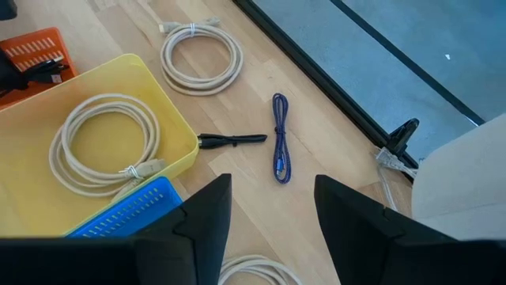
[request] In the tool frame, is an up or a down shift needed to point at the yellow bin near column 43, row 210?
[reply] In gripper coordinates, the vertical direction toward the yellow bin near column 43, row 210 is down.
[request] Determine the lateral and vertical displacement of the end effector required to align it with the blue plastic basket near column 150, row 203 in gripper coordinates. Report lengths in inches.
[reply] It's 5.6 inches to the left and 5.4 inches down in the gripper's frame.
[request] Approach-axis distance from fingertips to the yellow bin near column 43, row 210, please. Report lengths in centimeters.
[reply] 19.1 centimeters more.
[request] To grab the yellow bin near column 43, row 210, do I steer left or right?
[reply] I'm going with left.
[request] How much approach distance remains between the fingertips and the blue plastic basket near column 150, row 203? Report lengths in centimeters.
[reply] Looks like 18.7 centimeters.
